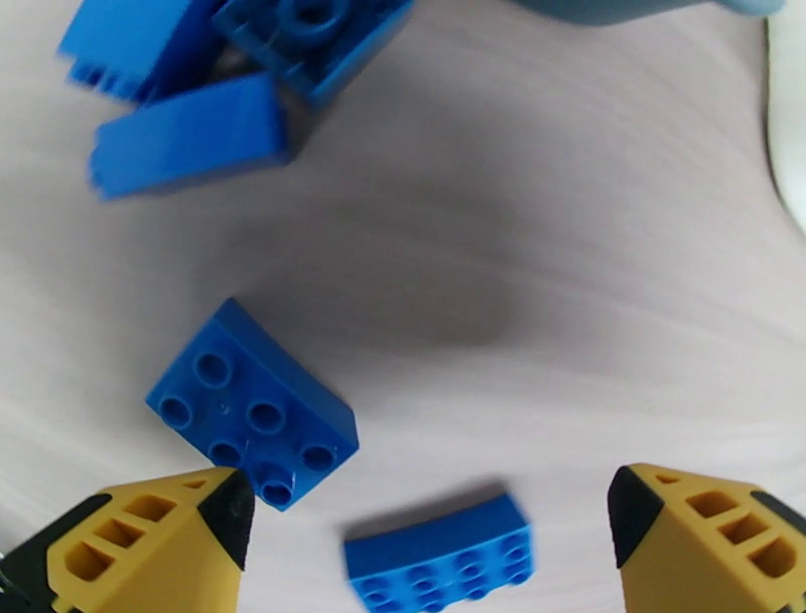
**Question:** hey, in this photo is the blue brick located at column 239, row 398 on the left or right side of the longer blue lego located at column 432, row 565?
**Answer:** left

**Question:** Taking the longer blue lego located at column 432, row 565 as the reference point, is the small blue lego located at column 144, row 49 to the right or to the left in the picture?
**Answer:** left

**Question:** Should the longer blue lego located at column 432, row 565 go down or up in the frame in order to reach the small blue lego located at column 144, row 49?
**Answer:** up

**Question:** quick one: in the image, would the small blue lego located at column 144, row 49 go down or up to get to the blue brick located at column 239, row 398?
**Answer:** down

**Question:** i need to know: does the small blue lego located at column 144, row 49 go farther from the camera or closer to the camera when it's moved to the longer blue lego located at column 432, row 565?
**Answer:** farther

